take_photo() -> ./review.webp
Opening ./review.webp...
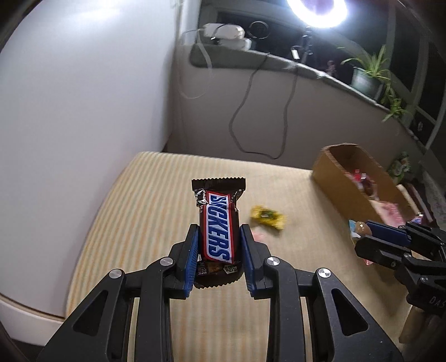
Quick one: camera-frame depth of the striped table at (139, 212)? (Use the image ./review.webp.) 19.8 cm
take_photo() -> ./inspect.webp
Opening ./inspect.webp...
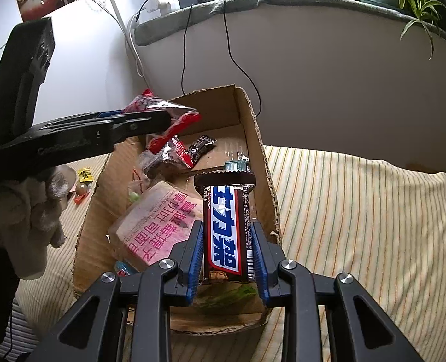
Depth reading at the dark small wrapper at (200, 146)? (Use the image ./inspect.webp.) 24.9 cm
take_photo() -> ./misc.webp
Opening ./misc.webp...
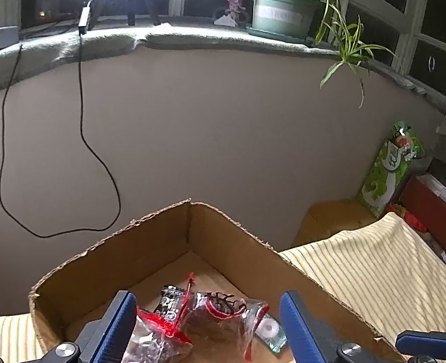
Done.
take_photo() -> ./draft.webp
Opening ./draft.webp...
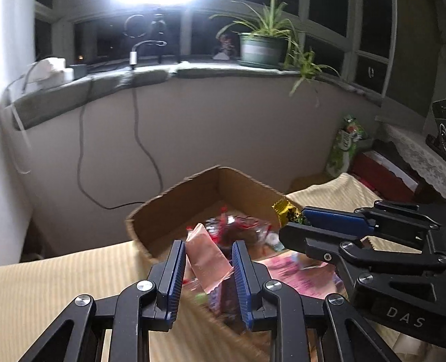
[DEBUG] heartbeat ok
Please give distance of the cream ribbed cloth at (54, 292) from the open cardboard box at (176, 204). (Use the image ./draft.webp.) 21.4 cm
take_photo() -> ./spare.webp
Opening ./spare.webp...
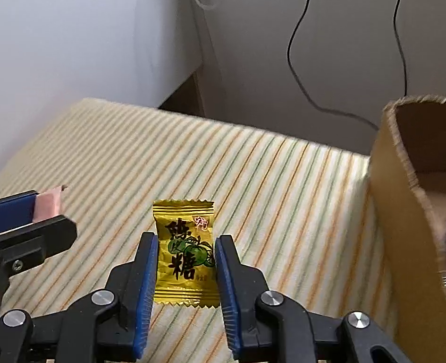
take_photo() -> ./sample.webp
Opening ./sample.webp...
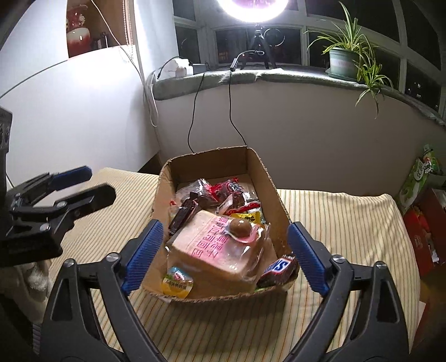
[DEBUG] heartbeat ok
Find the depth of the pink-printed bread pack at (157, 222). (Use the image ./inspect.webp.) 16.0 cm
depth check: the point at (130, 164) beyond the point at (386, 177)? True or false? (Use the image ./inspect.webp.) true
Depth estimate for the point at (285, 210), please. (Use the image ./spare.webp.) 19.0 cm
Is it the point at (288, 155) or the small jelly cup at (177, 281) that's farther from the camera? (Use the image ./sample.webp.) the point at (288, 155)
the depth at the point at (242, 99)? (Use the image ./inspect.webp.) 23.3 cm
